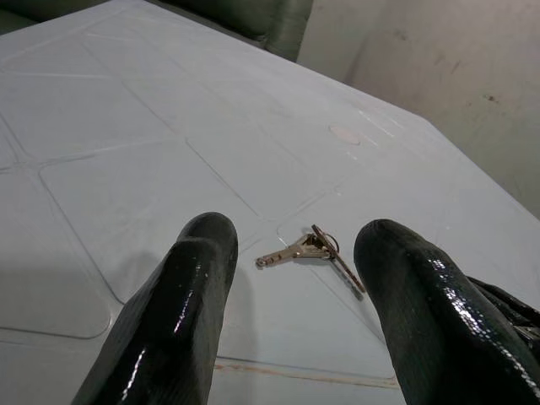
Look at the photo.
Query: Estimate the distance between the camera and the point at 12,160. In centimetres, please. Roughly is fine.
Result: ~19cm
Query: please estimate depth for the point at 331,180
In centimetres, please. Roughly is fine.
Result: ~35cm
Query: Work out how far the point at 12,160 is from the point at 331,180. In centimetres, please. Roughly is fine.
Result: ~26cm
Query: How long would a straight line from the point at 256,148 to the point at 66,204 be in centimetres? Roughly is fine.
Result: ~19cm
Query: the depth at the point at 256,148 in centimetres? Roughly is fine.
Result: ~33cm
Query: Camera-wise, the point at 386,170 or the point at 402,137, which is closer?
Result: the point at 386,170
